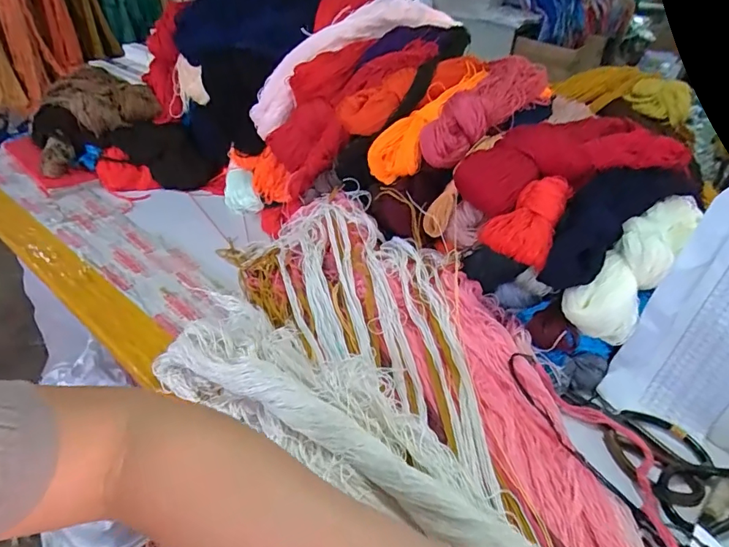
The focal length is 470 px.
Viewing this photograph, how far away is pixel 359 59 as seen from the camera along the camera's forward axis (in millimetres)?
769

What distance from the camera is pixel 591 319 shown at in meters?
0.533

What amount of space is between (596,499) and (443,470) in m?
0.125

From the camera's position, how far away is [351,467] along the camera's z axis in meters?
0.405

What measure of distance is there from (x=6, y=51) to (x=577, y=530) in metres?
2.709

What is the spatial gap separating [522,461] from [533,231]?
0.836 ft

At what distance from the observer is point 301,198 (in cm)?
76.5

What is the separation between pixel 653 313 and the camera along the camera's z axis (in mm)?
556

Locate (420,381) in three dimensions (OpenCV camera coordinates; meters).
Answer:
(0.062, 0.118, 0.515)

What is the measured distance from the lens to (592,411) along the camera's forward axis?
54.5 centimetres

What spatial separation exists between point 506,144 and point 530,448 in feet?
1.166

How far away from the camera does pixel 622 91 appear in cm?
96.1

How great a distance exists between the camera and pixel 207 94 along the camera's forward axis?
0.910 metres

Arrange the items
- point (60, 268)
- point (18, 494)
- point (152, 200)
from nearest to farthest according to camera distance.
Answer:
point (18, 494) < point (60, 268) < point (152, 200)

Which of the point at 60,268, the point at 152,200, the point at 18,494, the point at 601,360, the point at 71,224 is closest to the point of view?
the point at 18,494

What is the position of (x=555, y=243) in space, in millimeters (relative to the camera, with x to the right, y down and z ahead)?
(225, -35, 551)

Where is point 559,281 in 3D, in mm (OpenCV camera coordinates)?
(228, 9, 550)

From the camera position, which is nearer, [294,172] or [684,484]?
[684,484]

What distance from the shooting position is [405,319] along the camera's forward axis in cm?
59.8

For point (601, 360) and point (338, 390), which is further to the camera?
point (601, 360)

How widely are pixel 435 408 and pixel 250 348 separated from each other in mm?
220

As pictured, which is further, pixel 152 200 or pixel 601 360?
pixel 152 200

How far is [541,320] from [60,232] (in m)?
0.765
